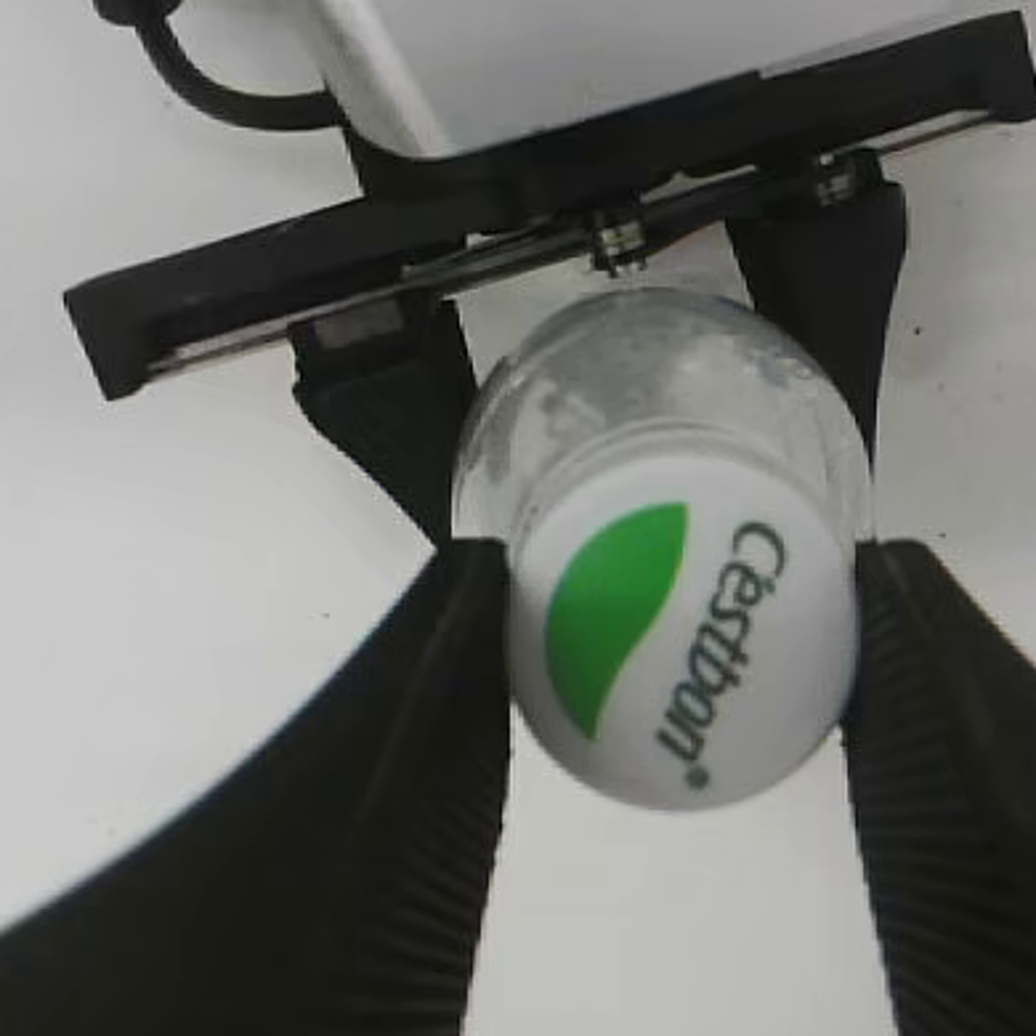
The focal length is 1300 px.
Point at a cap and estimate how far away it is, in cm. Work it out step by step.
Location: (678, 646)
Edges: (682, 450), (682, 808)
Apparent size = 808 − 450 = 358 px
Actual size ≈ 3.1 cm
Distance = focal length × actual size / apparent size = 1300 × 3.1 / 358 = 11.3 cm
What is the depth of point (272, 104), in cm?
19.6
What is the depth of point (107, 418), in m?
0.279
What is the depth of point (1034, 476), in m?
0.294
